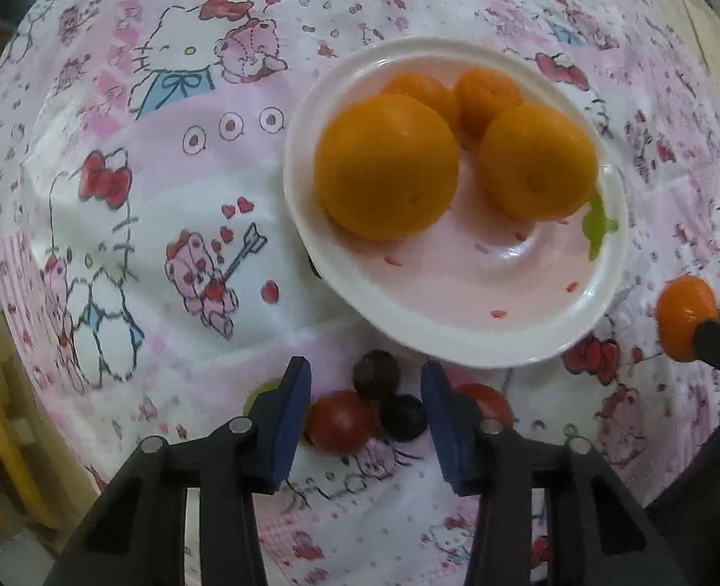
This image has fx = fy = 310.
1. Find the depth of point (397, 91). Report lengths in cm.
About 12.7 cm.
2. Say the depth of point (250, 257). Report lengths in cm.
Approximately 13.7 cm.
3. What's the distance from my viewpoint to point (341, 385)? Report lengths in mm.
Somewhere near 142 mm.
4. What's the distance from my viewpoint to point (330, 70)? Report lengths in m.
About 0.136 m from the camera.
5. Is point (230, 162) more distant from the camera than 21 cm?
No
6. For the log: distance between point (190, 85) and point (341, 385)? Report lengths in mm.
The distance is about 193 mm.
